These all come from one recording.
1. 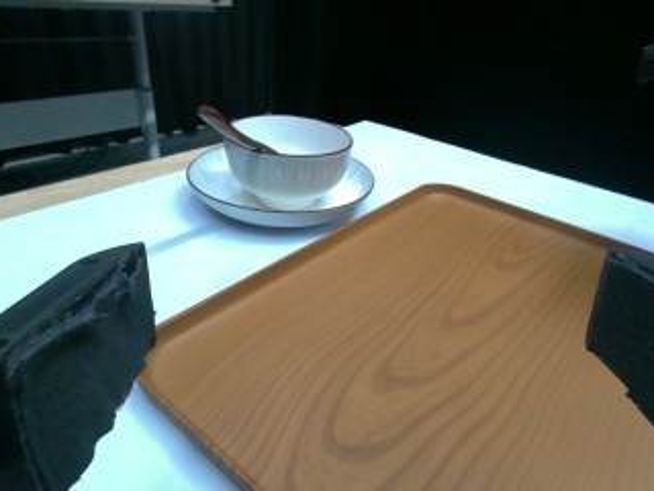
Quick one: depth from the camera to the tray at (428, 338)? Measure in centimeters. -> 28.3 centimetres
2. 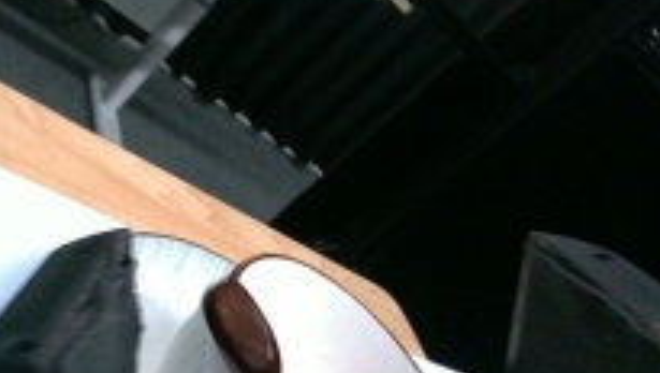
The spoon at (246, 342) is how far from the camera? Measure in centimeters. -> 17.2 centimetres
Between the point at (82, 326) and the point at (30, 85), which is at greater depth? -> the point at (30, 85)
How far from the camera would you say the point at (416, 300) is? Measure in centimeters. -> 142.7 centimetres
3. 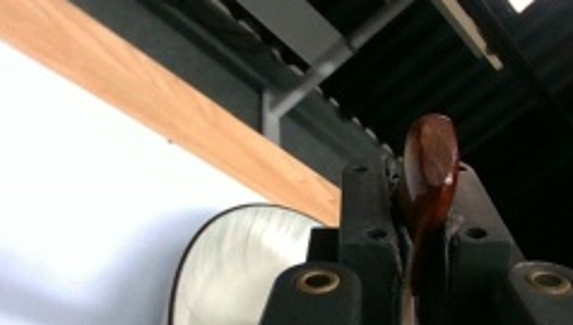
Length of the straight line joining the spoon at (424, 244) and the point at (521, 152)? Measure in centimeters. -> 141.4 centimetres
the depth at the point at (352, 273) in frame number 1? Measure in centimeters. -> 34.1 centimetres
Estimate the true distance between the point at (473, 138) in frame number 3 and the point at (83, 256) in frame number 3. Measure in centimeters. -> 248.1 centimetres
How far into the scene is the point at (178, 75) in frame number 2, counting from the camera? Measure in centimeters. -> 230.7 centimetres
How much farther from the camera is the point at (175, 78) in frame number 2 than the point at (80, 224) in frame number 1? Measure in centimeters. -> 195.8 centimetres
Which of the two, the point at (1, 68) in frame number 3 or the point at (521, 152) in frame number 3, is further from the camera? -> the point at (521, 152) in frame number 3
